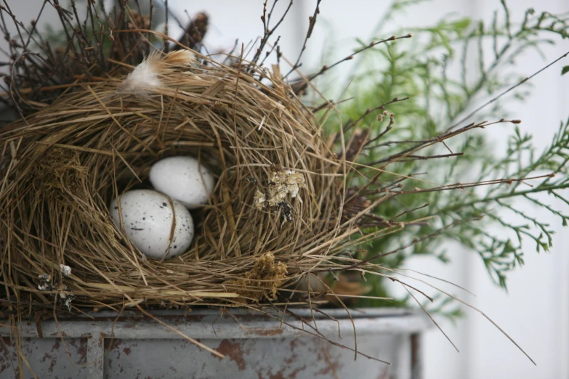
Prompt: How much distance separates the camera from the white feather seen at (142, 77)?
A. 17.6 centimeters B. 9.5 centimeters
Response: A

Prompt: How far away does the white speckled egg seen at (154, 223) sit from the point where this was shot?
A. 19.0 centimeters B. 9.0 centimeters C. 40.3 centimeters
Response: A

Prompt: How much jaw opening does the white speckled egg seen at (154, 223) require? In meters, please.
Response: 0.020 meters

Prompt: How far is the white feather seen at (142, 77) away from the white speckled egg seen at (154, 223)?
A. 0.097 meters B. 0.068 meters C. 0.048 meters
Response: C

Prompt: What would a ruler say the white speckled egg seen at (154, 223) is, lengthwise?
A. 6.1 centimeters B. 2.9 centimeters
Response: B

